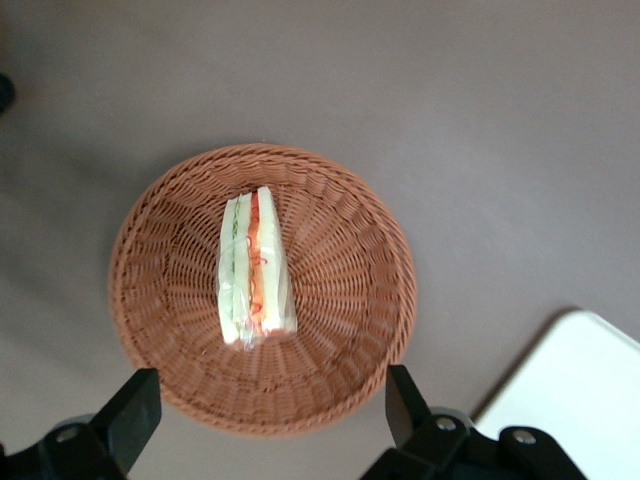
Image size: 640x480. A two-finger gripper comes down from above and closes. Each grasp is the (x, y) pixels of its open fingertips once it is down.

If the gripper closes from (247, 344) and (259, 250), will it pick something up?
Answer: No

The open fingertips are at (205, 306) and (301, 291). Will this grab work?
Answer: Yes

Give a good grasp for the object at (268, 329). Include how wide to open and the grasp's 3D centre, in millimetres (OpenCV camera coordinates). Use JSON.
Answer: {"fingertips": [[209, 292], [290, 262]], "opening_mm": 75, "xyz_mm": [-63, 28, 335]}

